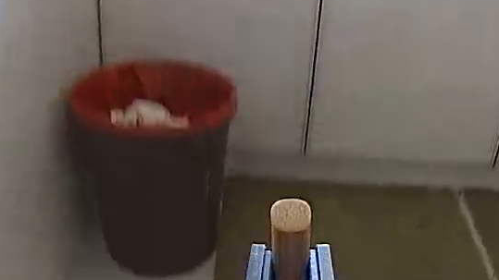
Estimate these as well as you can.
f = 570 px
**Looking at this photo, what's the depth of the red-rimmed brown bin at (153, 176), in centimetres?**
Approximately 83.5 cm.

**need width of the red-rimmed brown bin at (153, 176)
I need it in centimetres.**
Probably around 22.2 cm.

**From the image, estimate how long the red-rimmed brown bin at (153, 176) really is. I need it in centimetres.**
That's around 37.0 cm.

